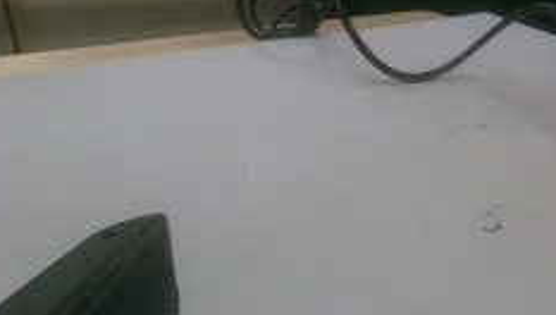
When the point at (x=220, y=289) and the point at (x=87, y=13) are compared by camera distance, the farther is the point at (x=87, y=13).
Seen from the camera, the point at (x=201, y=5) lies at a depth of 1688 mm.
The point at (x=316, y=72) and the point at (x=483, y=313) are 278 mm apart.
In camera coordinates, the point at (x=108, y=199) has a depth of 266 mm.
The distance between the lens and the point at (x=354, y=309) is 202 mm.
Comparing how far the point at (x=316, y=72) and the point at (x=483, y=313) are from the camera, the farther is the point at (x=316, y=72).
